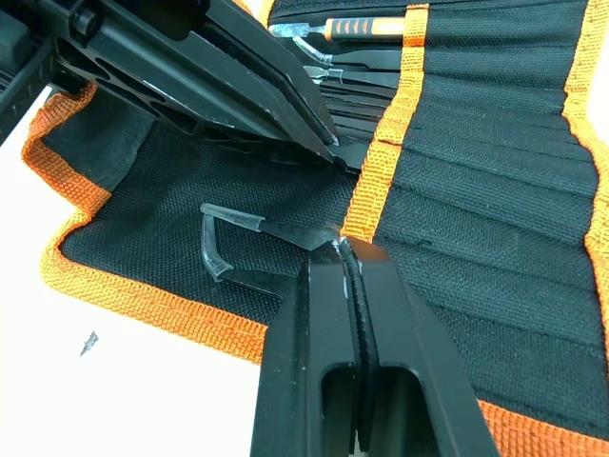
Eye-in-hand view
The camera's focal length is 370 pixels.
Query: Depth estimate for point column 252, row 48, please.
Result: 4.2 in
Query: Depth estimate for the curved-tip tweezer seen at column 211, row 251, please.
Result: 4.5 in
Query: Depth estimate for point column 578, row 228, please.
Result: 4.3 in
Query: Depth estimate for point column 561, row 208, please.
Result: 4.4 in
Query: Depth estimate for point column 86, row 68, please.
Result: 4.0 in
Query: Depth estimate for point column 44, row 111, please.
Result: 4.9 in
